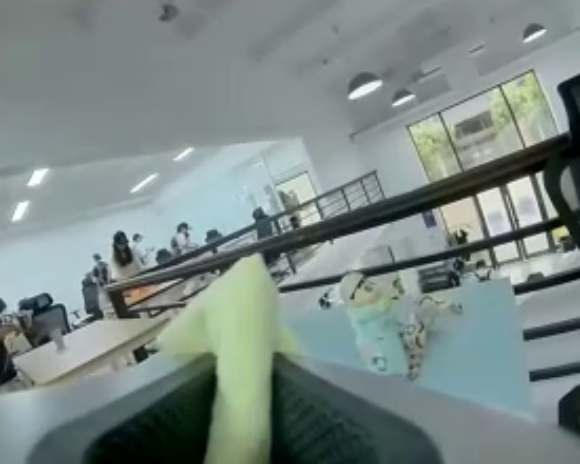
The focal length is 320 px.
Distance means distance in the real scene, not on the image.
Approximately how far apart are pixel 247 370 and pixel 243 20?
4.678 meters

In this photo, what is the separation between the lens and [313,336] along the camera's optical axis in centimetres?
92.0

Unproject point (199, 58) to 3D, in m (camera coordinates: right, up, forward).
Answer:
(-1.183, 2.347, 3.727)

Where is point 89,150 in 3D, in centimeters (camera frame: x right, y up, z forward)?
(-177.2, 69.9, 238.5)

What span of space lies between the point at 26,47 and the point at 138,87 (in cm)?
121.5

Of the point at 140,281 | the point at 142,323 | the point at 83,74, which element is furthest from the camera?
the point at 83,74

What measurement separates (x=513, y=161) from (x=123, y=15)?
3.667 m

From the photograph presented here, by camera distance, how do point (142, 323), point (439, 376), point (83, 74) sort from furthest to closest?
1. point (83, 74)
2. point (142, 323)
3. point (439, 376)

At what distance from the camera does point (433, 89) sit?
5977 mm

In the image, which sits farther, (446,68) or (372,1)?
(446,68)

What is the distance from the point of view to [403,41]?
215.76 inches

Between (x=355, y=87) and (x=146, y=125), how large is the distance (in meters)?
2.945

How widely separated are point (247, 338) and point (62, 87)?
3.208 meters

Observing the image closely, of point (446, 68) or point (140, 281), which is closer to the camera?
point (140, 281)

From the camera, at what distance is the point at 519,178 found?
86.4 centimetres

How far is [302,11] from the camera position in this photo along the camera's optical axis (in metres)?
4.007

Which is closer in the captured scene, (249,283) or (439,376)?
(249,283)

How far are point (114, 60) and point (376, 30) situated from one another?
444.3 cm

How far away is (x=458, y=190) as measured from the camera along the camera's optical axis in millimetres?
956

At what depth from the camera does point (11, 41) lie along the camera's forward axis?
1809 mm

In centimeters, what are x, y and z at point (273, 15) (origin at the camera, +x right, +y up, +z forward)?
(-16.0, 303.7, 383.7)

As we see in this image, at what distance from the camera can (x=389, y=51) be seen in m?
5.729

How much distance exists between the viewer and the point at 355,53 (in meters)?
5.451
